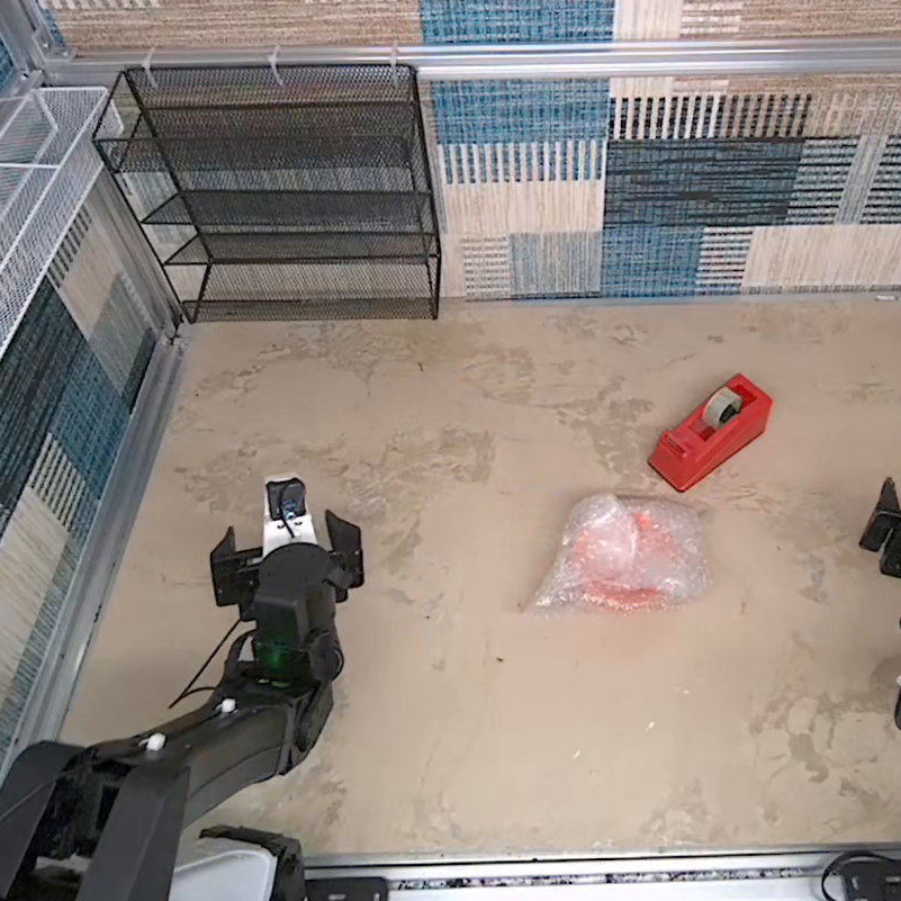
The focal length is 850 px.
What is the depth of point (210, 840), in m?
0.628
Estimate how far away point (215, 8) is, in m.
0.917
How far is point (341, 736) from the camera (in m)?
0.858
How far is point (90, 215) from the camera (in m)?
1.075
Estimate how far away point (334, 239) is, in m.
1.175
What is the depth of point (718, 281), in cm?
125.7
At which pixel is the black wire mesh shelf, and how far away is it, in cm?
(275, 194), 111.8 cm
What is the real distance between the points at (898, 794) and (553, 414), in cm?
56.2
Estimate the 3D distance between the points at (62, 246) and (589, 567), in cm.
61.5
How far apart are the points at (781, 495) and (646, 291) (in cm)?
38.4
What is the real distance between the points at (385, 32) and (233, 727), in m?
0.728
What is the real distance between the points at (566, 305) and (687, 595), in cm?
51.7
